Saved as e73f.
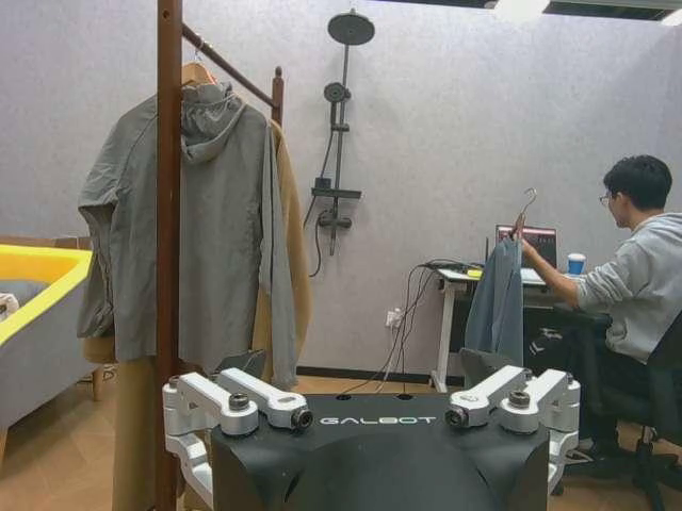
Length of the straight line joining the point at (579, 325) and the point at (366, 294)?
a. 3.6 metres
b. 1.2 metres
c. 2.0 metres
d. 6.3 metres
b
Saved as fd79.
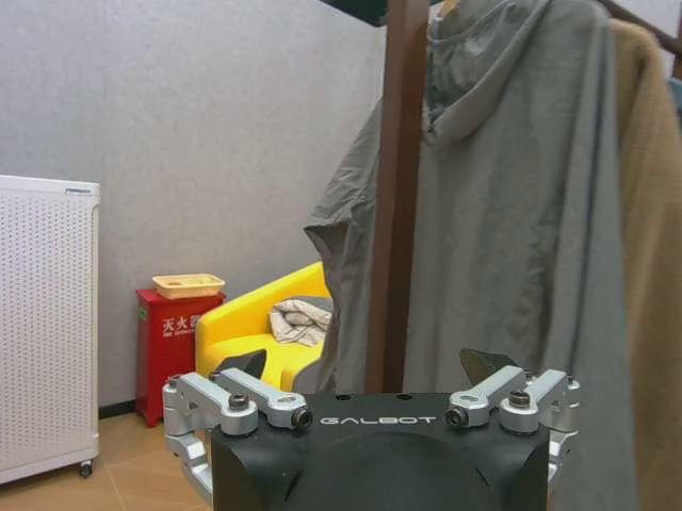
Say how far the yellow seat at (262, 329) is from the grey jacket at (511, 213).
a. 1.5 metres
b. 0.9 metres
a
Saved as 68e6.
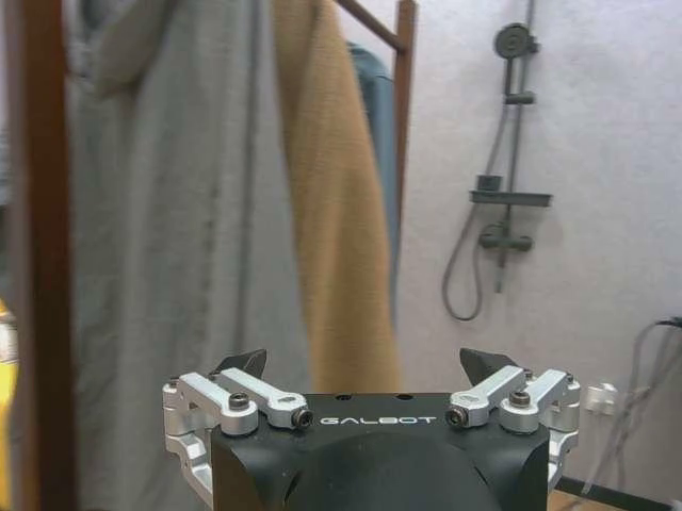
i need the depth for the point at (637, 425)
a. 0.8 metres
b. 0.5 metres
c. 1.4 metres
c
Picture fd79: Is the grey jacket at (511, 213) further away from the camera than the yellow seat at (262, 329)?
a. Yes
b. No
b
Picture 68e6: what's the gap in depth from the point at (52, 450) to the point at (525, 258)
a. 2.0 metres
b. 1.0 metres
b
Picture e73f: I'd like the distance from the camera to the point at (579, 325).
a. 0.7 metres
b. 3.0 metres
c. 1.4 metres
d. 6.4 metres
c
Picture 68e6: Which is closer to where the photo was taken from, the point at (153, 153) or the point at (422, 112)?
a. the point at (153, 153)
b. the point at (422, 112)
a
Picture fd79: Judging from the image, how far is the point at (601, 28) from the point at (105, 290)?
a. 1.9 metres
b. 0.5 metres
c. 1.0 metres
a
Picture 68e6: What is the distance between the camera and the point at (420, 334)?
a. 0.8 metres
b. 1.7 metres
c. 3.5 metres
b
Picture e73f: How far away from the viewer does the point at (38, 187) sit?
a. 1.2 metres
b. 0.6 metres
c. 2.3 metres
c
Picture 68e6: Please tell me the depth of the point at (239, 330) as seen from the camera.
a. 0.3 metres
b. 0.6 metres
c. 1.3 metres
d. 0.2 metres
a
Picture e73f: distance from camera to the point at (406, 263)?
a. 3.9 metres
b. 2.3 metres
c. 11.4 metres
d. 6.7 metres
b
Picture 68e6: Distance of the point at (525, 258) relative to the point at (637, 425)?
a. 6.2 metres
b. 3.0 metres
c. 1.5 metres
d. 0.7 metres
d
